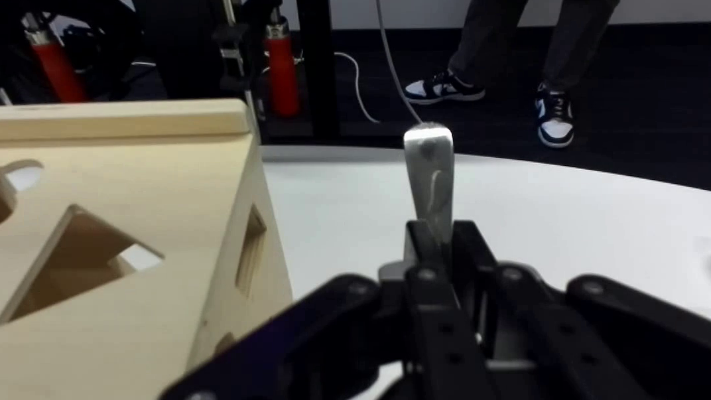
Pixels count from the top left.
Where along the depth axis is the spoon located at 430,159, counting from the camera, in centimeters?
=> The spoon located at 430,159 appears at a camera distance of 18.8 centimeters.
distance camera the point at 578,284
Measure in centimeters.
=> Seen from the camera, the point at 578,284 lies at a depth of 12.3 centimeters.
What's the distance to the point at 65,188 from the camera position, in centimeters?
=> Measured from the camera, the point at 65,188 is 18.1 centimeters away.
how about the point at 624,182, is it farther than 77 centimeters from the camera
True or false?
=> false
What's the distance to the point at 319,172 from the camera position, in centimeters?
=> The depth of the point at 319,172 is 37.3 centimeters.
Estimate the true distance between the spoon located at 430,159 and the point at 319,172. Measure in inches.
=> The estimated distance from the point at 319,172 to the spoon located at 430,159 is 7.6 inches.
